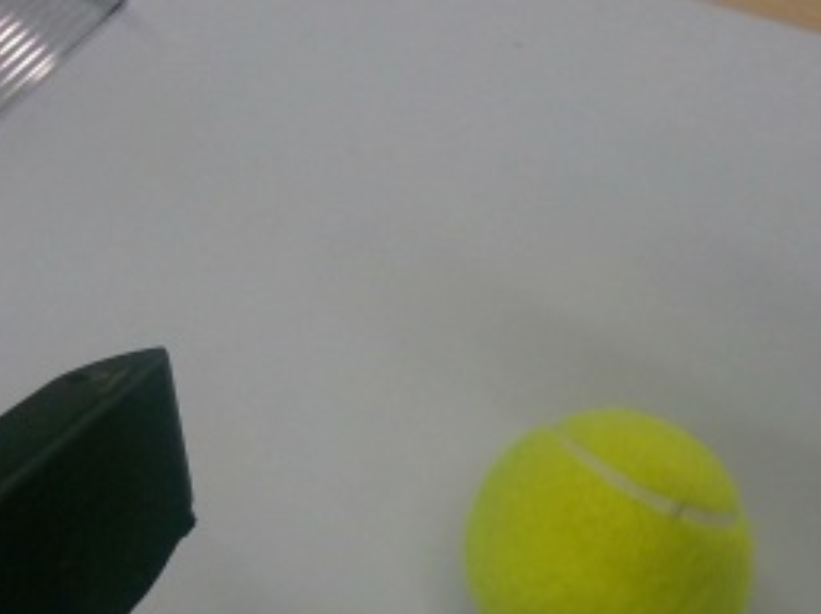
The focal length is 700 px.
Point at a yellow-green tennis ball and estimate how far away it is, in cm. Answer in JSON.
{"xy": [608, 538], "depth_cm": 13.6}
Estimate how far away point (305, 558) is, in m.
0.213
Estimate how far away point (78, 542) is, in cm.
6.6
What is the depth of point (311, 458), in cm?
22.7
